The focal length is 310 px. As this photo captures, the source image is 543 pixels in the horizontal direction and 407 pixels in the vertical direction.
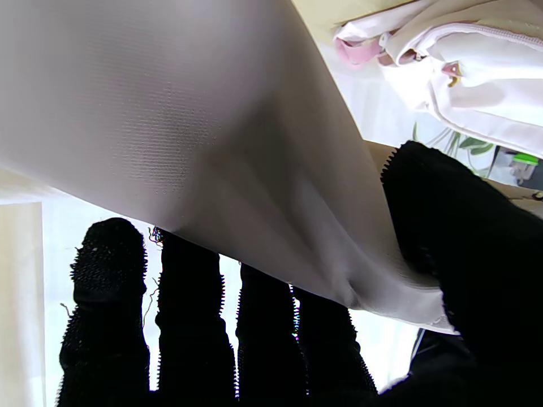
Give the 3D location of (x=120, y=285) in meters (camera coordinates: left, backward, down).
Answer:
(0.047, -0.094, 0.025)

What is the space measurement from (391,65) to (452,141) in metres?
0.681

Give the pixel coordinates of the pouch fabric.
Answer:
(187, 157)

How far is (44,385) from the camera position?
40.0 cm

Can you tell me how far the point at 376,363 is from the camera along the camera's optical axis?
1099 mm

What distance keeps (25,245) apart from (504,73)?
59.9cm

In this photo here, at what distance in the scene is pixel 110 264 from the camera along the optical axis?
0.302 ft

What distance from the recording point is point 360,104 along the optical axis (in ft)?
2.156

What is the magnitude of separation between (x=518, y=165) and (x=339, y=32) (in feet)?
9.575

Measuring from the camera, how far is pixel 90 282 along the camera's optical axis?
9.3 cm

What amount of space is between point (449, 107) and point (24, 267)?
0.638 meters

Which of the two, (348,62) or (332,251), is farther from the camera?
(348,62)

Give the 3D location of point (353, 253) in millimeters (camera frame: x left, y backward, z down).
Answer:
(-23, -89, 14)

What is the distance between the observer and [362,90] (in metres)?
0.649

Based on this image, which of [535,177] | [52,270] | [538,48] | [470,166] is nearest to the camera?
[538,48]

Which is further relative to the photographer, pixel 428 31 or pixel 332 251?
pixel 428 31

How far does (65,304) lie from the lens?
399mm

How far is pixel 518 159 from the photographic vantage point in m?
2.584
